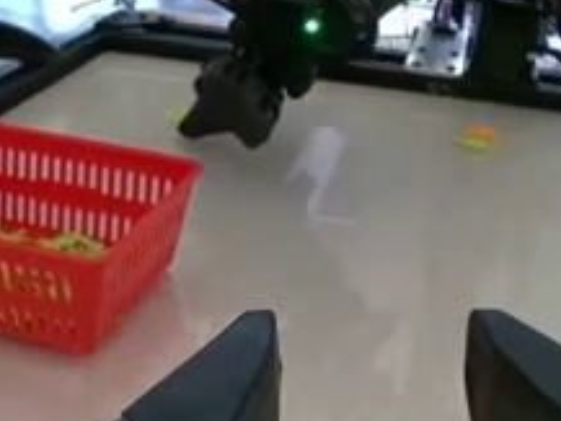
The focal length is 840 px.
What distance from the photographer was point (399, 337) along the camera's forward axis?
392 millimetres

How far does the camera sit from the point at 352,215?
1.641 ft

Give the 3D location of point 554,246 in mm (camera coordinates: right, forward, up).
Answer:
(160, 485, -21)

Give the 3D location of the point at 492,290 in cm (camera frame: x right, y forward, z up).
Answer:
(11.1, 43.4, -4.2)

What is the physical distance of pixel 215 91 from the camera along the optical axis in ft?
1.837

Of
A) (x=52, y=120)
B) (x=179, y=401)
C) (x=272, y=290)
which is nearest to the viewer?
(x=179, y=401)

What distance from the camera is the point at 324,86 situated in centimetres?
71.4

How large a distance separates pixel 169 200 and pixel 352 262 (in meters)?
0.118

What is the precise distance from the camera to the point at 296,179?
540 mm

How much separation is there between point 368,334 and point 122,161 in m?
0.148

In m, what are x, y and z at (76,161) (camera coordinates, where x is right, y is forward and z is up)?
(-0.104, 0.428, 0.025)

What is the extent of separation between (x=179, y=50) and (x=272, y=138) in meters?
0.193

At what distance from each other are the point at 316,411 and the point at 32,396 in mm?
114

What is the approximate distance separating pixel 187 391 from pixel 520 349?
0.037m

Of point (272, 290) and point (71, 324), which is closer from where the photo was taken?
point (71, 324)

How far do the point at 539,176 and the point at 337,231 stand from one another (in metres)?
0.178

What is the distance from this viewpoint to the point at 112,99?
0.646 meters

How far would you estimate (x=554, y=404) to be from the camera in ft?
0.253

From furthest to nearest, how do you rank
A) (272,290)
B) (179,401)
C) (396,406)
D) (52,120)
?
(52,120) → (272,290) → (396,406) → (179,401)

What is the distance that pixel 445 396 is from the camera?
355 mm

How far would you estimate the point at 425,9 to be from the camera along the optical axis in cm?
73.7

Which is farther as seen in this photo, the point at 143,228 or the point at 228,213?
the point at 228,213

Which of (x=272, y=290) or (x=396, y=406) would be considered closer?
(x=396, y=406)
